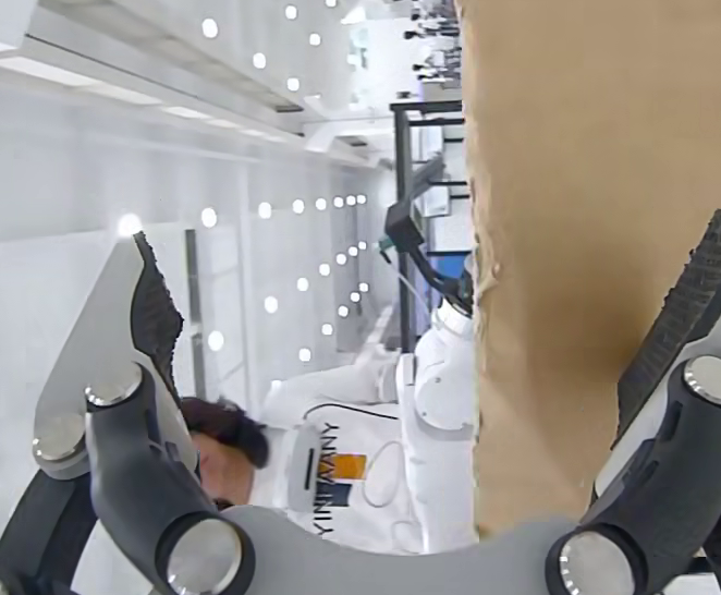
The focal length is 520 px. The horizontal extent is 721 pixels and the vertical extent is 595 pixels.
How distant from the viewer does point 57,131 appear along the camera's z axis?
453.0 centimetres

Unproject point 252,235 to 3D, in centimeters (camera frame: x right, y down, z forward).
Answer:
(-135.7, -74.6, 636.0)

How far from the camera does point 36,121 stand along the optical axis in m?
4.370

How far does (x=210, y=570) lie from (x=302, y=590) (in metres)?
0.010

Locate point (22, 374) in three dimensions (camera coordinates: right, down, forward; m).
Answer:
(-2.742, 0.596, 4.565)

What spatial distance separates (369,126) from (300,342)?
2.863 meters

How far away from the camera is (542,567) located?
6.3 centimetres

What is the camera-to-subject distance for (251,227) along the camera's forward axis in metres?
6.345

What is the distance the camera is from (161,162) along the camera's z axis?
18.162ft

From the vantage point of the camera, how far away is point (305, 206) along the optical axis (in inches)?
265.22

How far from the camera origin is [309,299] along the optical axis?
6.865 m

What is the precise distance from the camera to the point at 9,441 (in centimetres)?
457.2

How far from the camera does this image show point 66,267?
4.784 m

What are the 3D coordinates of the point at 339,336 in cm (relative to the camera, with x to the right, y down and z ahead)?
(-34.5, 48.6, 708.8)
